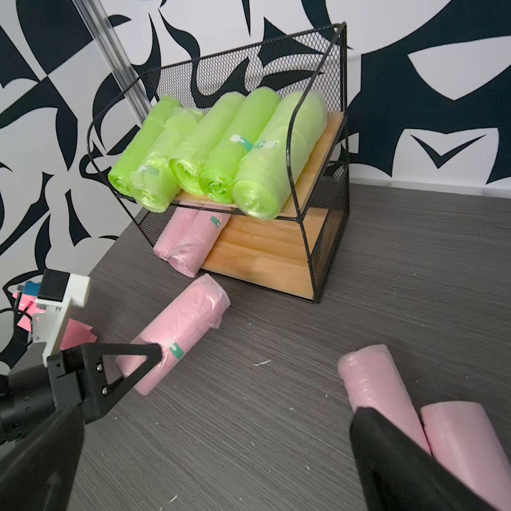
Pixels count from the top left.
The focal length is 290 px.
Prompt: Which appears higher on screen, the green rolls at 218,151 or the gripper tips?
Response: The green rolls at 218,151

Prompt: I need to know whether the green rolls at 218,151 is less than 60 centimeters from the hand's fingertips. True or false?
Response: True

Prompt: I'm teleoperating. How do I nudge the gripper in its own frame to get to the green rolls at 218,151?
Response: Left by 0.6 centimeters, up by 4.7 centimeters, forward by 25.2 centimeters

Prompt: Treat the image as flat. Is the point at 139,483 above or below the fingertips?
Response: Below

